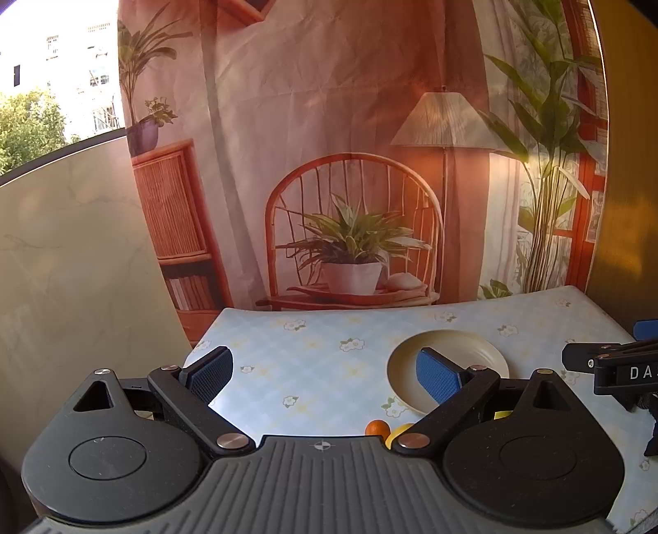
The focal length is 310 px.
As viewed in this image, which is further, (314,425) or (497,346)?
(497,346)

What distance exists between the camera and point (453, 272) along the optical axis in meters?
0.71

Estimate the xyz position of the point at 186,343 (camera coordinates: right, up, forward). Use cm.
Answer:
(-51.6, -25.1, 106.8)

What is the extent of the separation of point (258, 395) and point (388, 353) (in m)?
0.23

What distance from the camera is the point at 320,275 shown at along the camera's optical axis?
74.8 cm

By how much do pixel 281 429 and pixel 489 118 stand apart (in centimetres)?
70.6

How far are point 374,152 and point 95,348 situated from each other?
3.352 feet

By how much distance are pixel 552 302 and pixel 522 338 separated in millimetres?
182

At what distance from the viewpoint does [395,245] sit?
2.249 feet

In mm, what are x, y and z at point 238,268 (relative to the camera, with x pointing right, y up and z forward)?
(-212, 21, 757)

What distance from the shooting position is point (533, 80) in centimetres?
46.2

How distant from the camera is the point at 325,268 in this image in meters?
0.74

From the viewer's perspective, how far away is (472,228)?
2.156ft

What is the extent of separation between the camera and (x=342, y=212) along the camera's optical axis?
26.19 inches

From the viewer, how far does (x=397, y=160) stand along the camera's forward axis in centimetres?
59.7

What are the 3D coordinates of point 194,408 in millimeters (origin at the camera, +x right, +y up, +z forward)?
(-35, -35, 73)

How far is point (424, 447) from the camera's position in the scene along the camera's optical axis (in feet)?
0.19

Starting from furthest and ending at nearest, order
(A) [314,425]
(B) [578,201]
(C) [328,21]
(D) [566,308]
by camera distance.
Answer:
(B) [578,201] → (D) [566,308] → (C) [328,21] → (A) [314,425]

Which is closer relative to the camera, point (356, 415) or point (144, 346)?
point (356, 415)

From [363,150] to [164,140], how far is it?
0.46 m

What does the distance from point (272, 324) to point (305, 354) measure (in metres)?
0.13

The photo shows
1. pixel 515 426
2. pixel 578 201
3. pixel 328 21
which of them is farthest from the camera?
pixel 578 201

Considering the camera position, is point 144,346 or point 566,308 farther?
point 144,346
